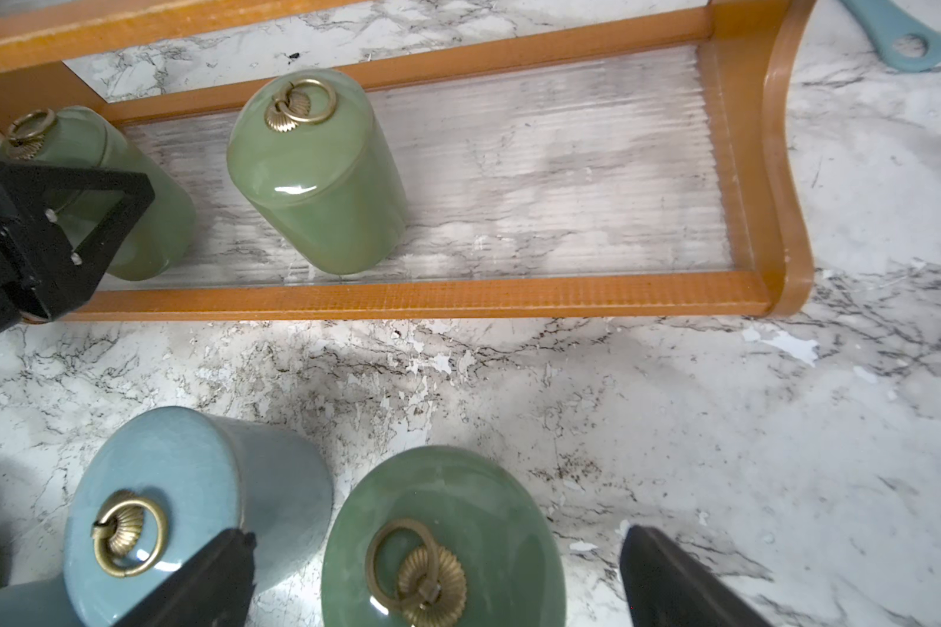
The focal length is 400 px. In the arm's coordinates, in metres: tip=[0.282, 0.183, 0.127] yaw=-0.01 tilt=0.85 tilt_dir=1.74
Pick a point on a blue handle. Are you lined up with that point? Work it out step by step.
Blue handle: pixel (886, 24)
Spot straight below the gripper: (445, 544)
Offset right in the picture ≈ 0.255 m
Offset up in the picture ≈ 0.261 m
Picture right, in the arm's axes = (cos(yaw), sin(yaw)) = (cos(-0.01), sin(-0.01)) = (1.000, -0.010)
Picture up, in the arm's axes = (-sin(yaw), cos(yaw)) = (0.010, 1.000)
Move = offset right × picture right + offset up × picture up = 0.255 × (1.000, -0.010) + 0.261 × (0.010, 1.000) = (0.258, 0.258) m
Target = tip + move = (0.282, 0.183) + (0.258, 0.258) = (0.540, 0.441) m
Distance to move = √(0.258² + 0.258²) = 0.365 m
Lined up (within 0.02 m)? 0.365 ≥ 0.02, so no
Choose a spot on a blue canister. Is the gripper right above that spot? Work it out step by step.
Blue canister: pixel (191, 475)
Spot straight below the gripper: (445, 544)
Offset right in the picture ≈ -0.094 m
Offset up in the picture ≈ 0.017 m
Picture right, in the arm's axes = (cos(yaw), sin(yaw)) = (cos(-0.01), sin(-0.01)) = (1.000, -0.010)
Picture up, in the arm's axes = (-sin(yaw), cos(yaw)) = (0.010, 1.000)
Move = offset right × picture right + offset up × picture up = -0.094 × (1.000, -0.010) + 0.017 × (0.010, 1.000) = (-0.094, 0.018) m
Target = tip + move = (0.282, 0.183) + (-0.094, 0.018) = (0.188, 0.201) m
Distance to move = √((-0.094)² + 0.018²) = 0.096 m
Lined up (within 0.02 m)? 0.096 ≥ 0.02, so no
